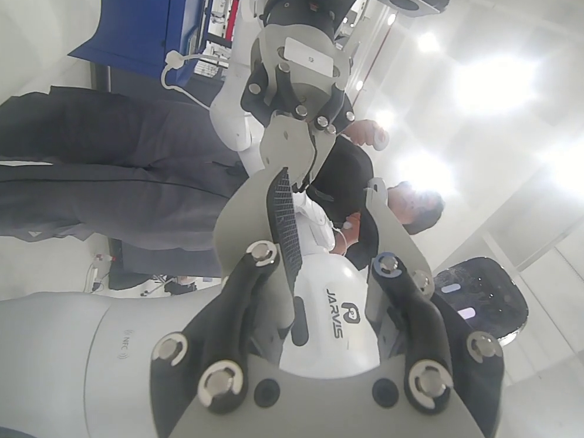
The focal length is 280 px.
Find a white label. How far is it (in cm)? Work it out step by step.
Position in the image: (297, 53)
Opposite edges: (284, 47), (333, 67)
Size in the image = √((333 − 284)² + (67 − 47)²) = 53 px
True size ≈ 3.9 cm
Depth = focal length × true size ÷ size in the image = 280 × 3.9 ÷ 53 = 20.6 cm
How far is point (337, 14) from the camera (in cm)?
23.0
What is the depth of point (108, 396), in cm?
31.5
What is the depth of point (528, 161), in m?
4.869
